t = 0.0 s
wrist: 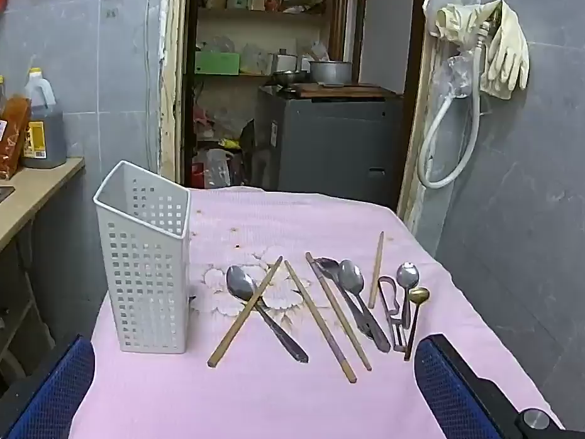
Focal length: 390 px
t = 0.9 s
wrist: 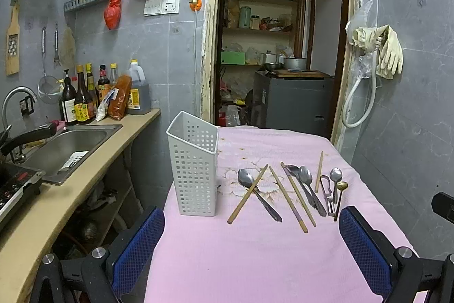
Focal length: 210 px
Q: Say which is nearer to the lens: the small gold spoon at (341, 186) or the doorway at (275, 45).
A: The small gold spoon
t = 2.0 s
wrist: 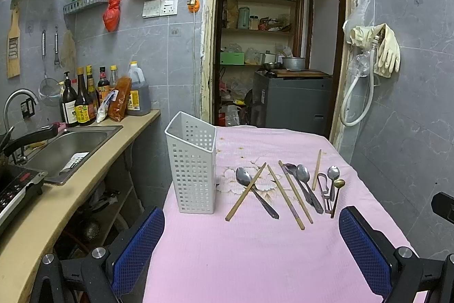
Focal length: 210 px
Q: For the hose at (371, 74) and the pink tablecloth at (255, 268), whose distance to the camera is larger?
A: The hose
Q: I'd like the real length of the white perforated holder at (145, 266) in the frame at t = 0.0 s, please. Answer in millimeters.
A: 195 mm
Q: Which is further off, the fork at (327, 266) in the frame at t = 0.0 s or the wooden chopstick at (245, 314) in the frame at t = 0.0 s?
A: The fork
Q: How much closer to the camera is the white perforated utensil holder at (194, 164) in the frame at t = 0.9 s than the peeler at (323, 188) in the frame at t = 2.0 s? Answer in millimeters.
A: 159 mm
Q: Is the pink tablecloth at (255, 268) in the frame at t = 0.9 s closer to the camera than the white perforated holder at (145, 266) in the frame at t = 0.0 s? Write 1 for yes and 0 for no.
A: 1
